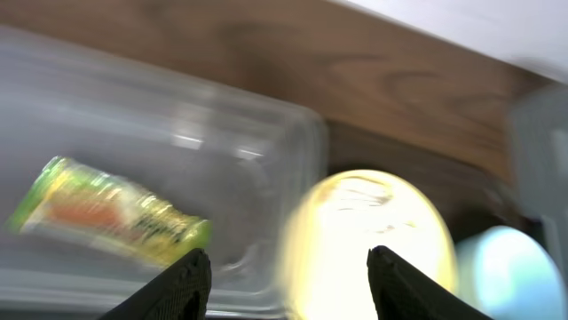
**Question:** What distance along the pointing axis separates the jaws from the green-yellow wrapper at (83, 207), in cm?
**Answer:** 11.3

**Question:** side-to-side offset of the green-yellow wrapper from fingertips
Answer in cm. Positive means right.
**Answer:** -15.8

